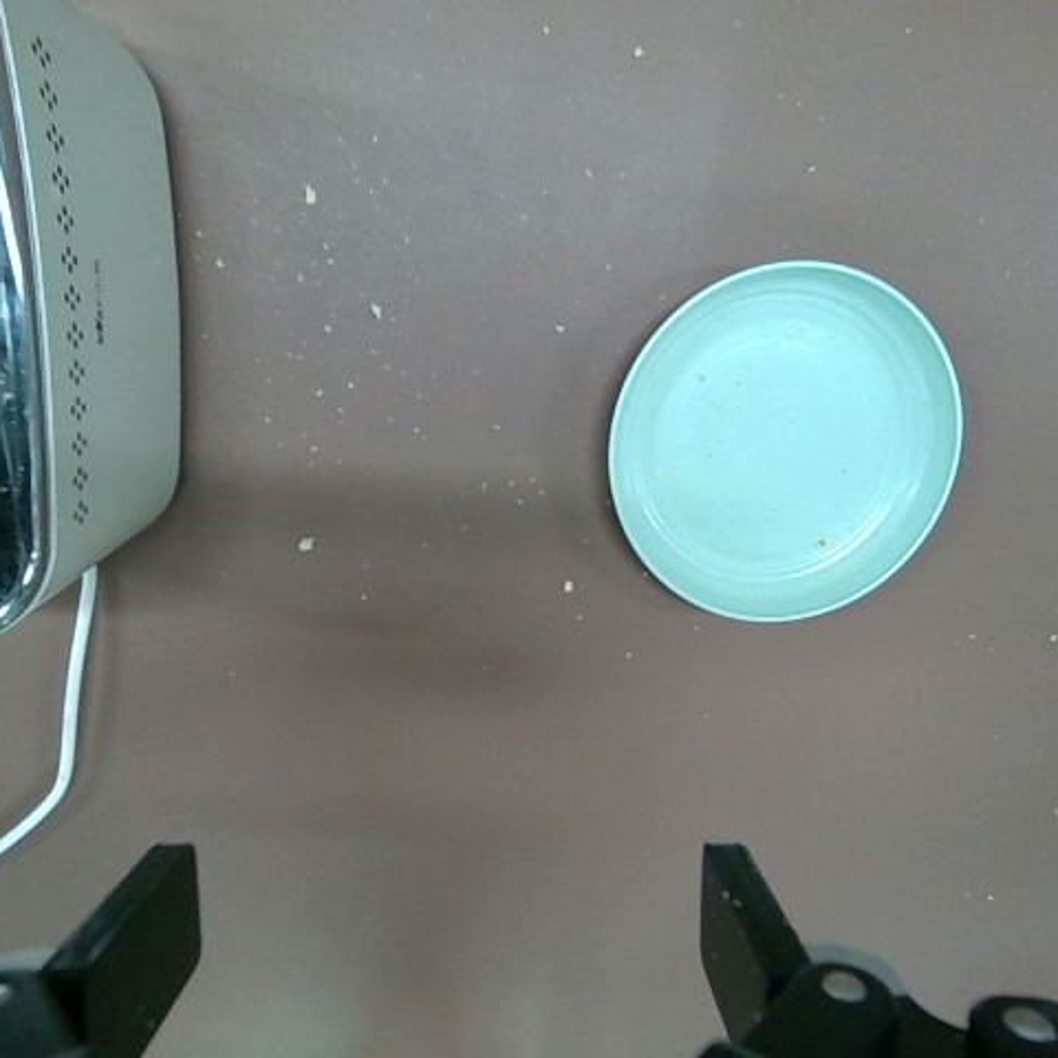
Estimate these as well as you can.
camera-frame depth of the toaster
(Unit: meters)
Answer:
0.266
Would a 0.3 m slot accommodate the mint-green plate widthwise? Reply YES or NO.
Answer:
YES
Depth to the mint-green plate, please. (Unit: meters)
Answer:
0.484
